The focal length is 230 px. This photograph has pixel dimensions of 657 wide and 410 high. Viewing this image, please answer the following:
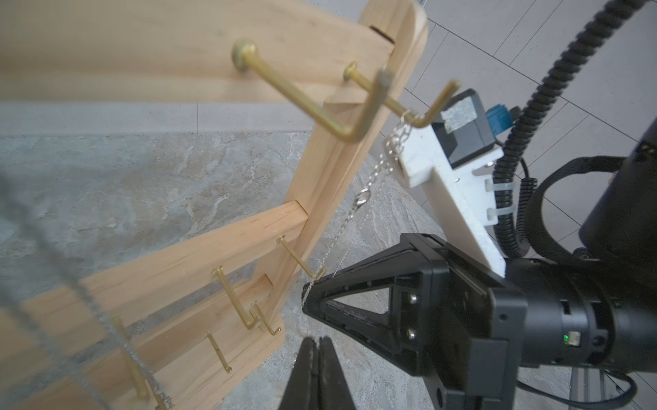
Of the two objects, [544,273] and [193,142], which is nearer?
[544,273]

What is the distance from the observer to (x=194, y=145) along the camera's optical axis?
400mm

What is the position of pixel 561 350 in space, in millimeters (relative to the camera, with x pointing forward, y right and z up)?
(116, 123, -64)

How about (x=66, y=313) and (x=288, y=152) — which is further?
(x=288, y=152)

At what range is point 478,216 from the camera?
5.08 inches

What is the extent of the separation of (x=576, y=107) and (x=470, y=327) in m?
0.522

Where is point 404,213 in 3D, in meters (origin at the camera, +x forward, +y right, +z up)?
(0.520, 0.193, 0.002)

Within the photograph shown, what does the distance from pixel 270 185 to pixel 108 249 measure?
0.230 metres

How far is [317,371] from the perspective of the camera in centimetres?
7.4

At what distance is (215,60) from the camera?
0.050m

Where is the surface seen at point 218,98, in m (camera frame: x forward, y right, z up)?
(0.054, -0.024, 0.026)

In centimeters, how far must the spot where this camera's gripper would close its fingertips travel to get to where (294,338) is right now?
19.2

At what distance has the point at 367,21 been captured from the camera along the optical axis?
0.291 ft

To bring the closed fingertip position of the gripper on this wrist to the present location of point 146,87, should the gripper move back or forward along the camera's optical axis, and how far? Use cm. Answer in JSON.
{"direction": "back", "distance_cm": 4.8}

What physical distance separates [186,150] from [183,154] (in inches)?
0.41

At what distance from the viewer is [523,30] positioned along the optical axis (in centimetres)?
42.3

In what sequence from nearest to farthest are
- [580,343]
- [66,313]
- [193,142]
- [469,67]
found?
[66,313] → [580,343] → [193,142] → [469,67]

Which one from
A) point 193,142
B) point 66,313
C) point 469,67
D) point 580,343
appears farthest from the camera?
point 469,67

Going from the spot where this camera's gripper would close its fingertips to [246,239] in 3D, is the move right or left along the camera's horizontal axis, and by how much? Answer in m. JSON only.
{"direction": "left", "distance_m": 0.037}

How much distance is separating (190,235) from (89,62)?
288 millimetres

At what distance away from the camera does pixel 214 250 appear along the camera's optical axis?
4.24 inches

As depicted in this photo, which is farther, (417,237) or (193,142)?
(193,142)

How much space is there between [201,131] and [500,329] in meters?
0.486

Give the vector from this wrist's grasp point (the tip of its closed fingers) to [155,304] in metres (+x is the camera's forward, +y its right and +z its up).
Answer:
(0.002, -0.070, 0.015)

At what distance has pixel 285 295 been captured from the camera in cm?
20.5

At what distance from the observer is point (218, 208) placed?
1.112ft
